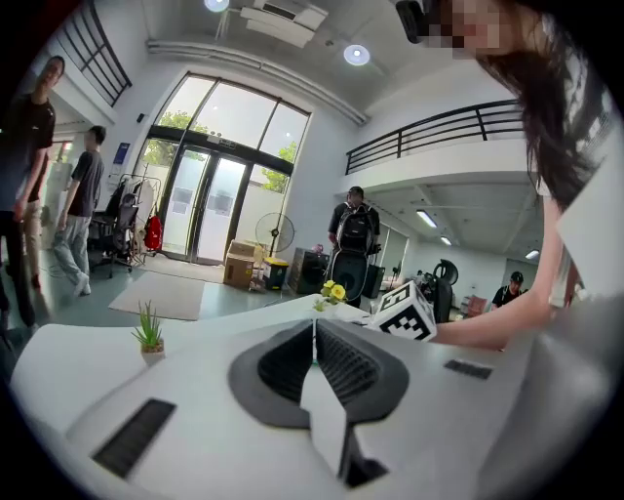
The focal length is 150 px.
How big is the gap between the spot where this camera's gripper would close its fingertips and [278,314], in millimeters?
509

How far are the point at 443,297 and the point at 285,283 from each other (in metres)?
2.712

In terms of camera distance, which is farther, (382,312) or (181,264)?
(181,264)

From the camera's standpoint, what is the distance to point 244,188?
2.888 metres

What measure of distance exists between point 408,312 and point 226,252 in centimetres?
340.0

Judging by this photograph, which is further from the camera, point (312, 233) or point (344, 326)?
point (312, 233)

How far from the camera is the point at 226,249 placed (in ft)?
9.556

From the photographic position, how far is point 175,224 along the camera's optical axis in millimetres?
2351

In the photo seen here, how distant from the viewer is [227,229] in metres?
2.888

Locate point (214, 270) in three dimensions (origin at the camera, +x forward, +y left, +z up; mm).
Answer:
(2669, 2014, -441)

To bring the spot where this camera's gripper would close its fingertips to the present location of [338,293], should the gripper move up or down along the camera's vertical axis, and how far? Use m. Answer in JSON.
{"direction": "down", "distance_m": 0.133}

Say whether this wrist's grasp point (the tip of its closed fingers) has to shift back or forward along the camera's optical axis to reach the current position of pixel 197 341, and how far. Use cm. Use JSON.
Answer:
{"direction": "forward", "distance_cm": 17.5}

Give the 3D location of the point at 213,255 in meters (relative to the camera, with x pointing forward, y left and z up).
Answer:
(2.822, 2.145, -0.148)

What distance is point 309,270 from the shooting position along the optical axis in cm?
275.9

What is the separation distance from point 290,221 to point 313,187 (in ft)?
3.283

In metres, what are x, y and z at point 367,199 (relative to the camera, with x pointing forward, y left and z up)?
(4.007, -1.588, 1.420)

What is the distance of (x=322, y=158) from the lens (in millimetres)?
3252

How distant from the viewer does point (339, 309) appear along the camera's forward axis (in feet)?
2.358

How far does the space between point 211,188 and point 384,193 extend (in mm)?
3899

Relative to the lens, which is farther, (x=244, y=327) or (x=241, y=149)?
(x=241, y=149)

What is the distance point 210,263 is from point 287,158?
296.4 centimetres

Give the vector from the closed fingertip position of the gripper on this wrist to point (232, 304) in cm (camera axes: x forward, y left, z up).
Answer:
(166.8, 108.8, -70.1)

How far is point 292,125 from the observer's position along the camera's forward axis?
3.048m

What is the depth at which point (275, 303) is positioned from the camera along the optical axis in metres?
2.168

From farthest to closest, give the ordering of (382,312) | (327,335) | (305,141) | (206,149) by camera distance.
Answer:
(305,141) → (206,149) → (382,312) → (327,335)

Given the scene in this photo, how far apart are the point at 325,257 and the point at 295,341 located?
111.23 inches

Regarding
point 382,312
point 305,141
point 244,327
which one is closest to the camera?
point 382,312
